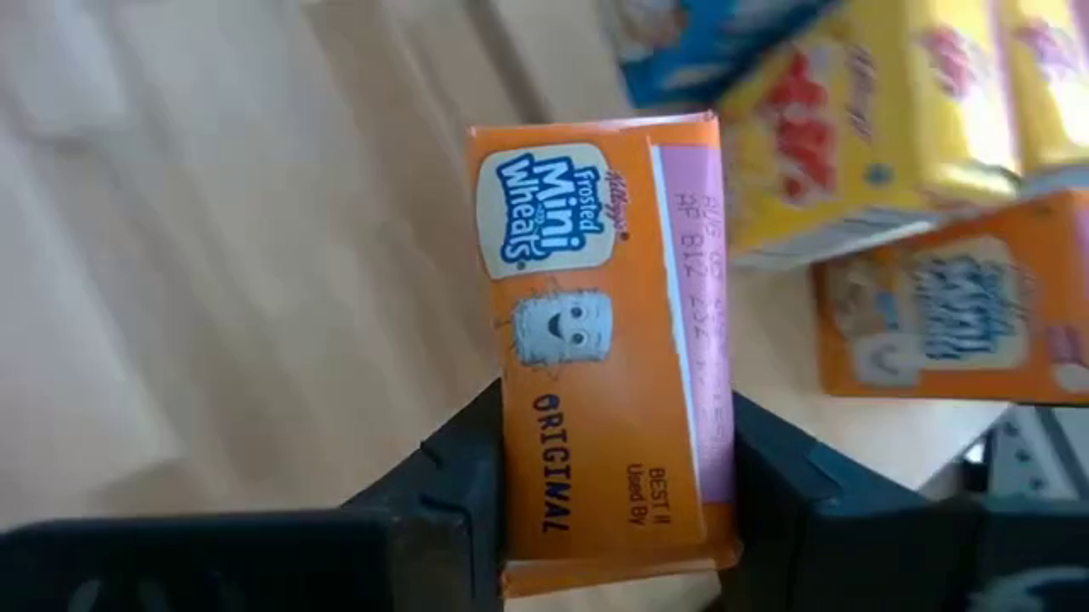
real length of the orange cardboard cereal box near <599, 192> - 63 millimetres
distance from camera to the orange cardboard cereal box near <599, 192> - 78 millimetres
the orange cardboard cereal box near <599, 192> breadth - 31 millimetres
